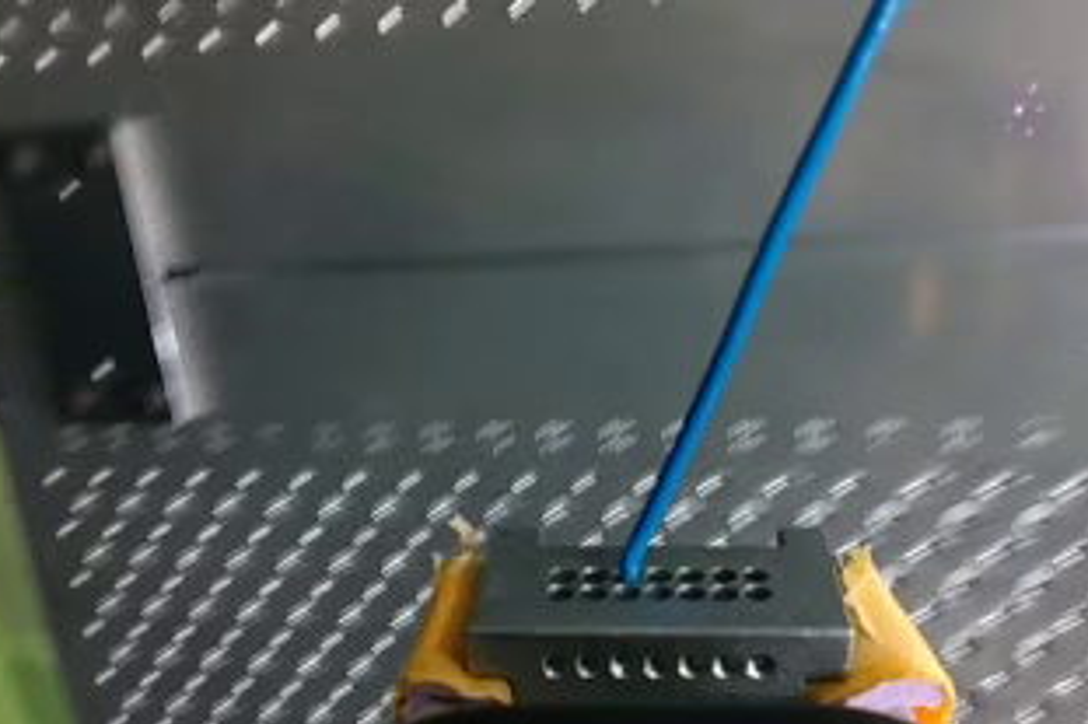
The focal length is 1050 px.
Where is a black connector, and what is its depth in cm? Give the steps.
Pixel: (662, 606)
Edge pixels: (470, 613), (845, 617)
Apparent size = sqrt((845 - 470)^2 + (617 - 613)^2) = 375 px
Actual size ≈ 4.1 cm
Depth = focal length * actual size / apparent size = 1050 * 4.1 / 375 = 11.5 cm
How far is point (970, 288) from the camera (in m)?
0.280
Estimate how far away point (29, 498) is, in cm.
38.5
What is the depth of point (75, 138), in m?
0.332
